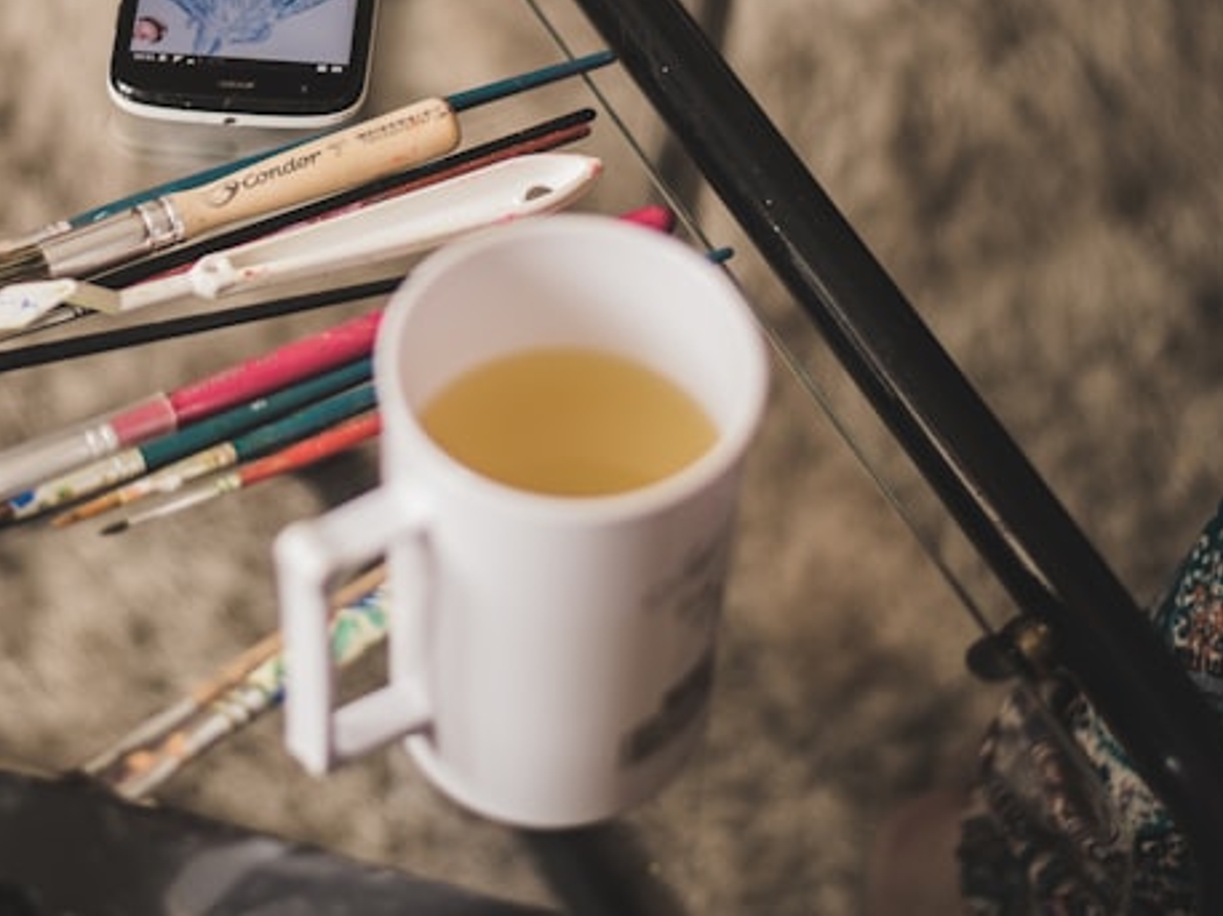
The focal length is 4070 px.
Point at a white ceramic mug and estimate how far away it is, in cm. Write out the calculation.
Position in the image: (524, 570)
Opposite edges: (471, 805), (615, 222)
Apparent size = √((615 - 471)² + (805 - 222)²) = 601 px
Real size ≈ 12.5 cm
Depth = focal length · real size / apparent size = 4070 · 12.5 / 601 = 84.7 cm
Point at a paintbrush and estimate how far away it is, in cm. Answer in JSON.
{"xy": [124, 428], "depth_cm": 95.5}
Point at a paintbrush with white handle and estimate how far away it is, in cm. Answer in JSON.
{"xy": [300, 247], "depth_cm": 98.8}
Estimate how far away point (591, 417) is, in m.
0.864
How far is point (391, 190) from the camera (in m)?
1.000
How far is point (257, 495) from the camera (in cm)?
95.0
